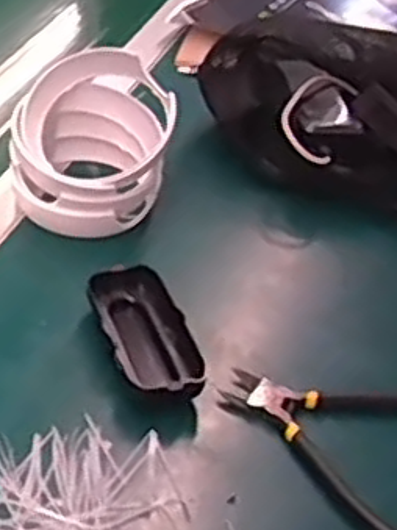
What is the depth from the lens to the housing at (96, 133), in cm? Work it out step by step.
Opposite edges: (92, 48), (92, 239)
Actual span parallel to the image plane ≈ 14.8 cm
Apparent span = 239 - 48 = 191 px
Focal length ≈ 940 px
Depth = focal length × actual span / apparent span = 940 × 14.8 / 191 = 72.8 cm
